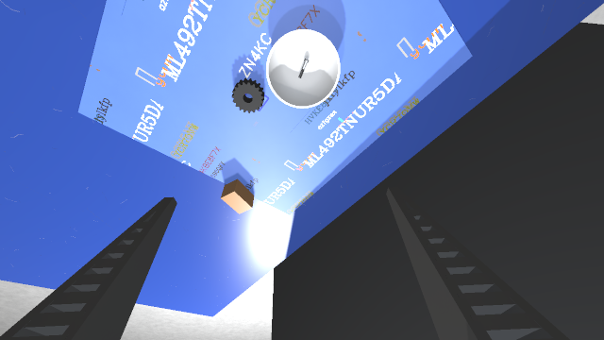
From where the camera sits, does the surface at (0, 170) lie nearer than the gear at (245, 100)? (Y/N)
N
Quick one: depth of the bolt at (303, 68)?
It's roughly 0.286 m from the lens.
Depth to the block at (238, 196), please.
About 0.388 m.
